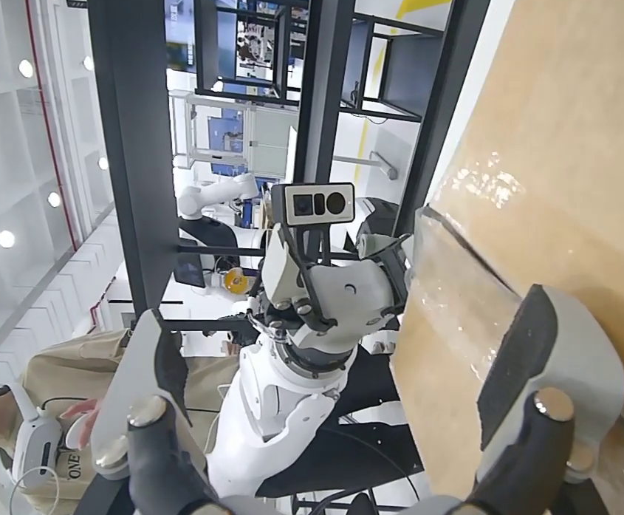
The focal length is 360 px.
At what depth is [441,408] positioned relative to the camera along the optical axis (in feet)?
0.557

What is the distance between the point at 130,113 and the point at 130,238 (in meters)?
0.208

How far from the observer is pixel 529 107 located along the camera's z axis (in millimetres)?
123

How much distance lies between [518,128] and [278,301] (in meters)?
0.142

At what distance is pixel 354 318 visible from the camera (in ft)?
0.775

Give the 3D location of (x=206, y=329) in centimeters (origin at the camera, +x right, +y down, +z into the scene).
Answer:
(-22.0, 15.5, 76.4)

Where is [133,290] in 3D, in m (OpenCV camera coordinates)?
(-0.337, 0.066, 0.709)

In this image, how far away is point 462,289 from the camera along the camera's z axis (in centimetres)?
15.5

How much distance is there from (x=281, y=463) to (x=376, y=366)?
572 millimetres

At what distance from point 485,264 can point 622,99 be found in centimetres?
7.2

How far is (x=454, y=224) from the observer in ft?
0.527

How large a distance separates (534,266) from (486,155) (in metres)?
0.054

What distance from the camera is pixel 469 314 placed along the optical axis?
0.489ft

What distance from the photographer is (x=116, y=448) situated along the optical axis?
0.249 feet

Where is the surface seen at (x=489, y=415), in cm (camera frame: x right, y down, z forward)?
(4.0, 3.6, 7.5)

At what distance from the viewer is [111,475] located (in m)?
0.073

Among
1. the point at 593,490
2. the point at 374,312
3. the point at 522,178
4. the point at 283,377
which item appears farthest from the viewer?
the point at 283,377

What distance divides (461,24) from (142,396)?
37.25 inches

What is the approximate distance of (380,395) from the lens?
0.902 m

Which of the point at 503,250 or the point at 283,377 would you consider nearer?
the point at 503,250

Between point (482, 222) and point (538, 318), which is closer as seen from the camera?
point (538, 318)

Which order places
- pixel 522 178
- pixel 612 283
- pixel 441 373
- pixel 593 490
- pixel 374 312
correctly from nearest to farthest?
pixel 593 490 → pixel 612 283 → pixel 522 178 → pixel 441 373 → pixel 374 312

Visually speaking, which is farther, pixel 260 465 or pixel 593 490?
pixel 260 465
